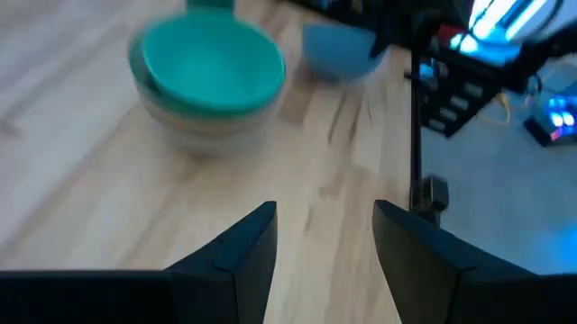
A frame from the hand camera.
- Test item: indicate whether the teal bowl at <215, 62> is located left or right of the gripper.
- left
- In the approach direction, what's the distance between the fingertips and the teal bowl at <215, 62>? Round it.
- approximately 0.28 m
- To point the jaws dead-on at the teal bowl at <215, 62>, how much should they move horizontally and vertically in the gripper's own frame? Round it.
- 0.10 m left, 0.05 m up
